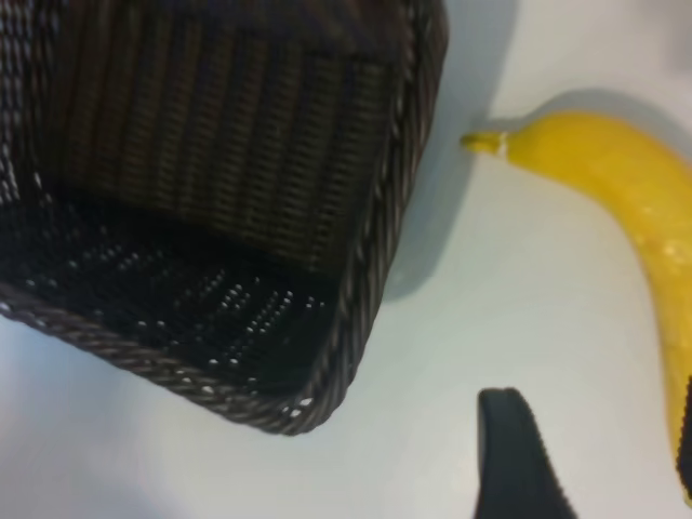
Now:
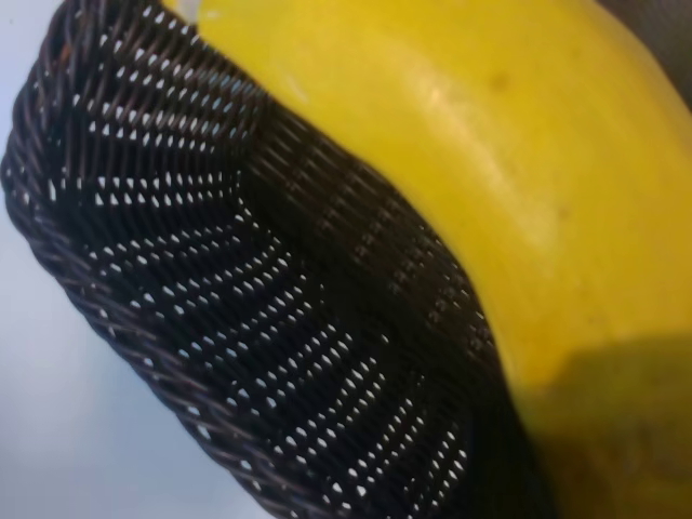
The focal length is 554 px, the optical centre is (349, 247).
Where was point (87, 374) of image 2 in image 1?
[0, 362]
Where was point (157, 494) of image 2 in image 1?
[69, 424]
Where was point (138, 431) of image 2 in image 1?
[44, 385]
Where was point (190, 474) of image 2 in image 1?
[85, 398]
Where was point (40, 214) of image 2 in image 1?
out of view
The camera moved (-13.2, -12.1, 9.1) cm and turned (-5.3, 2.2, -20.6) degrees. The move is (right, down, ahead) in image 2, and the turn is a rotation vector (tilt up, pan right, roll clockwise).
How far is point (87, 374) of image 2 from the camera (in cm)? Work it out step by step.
Same point in image 1: (0, 362)
Lens distortion: small
With the camera's turn undone = (0, 362) rotated by (5.3, -2.2, 20.6) degrees = (-38, 177)
Disparity in y = 177 − 374 = -197 px
Pixels from centre = 177 − 247 = -70 px
Depth = (focal length × move down − pixels from centre × move ahead) / disparity = (554 × (-12.1) − (-70) × 9.1) / (-197) = (-6703.4 − (-637)) / (-197) = -6066.4 / (-197) = 30.8 cm
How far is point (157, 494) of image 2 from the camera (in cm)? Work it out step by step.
Same point in image 1: (69, 424)
Lens distortion: small
With the camera's turn undone = (69, 424) rotated by (5.3, -2.2, 20.6) degrees = (11, 260)
Disparity in y = 260 − 494 = -234 px
Pixels from centre = 260 − 247 = 13 px
Depth = (focal length × move down − pixels from centre × move ahead) / disparity = (554 × (-12.1) − 13 × 9.1) / (-234) = (-6703.4 − 118.3) / (-234) = -6821.7 / (-234) = 29.2 cm
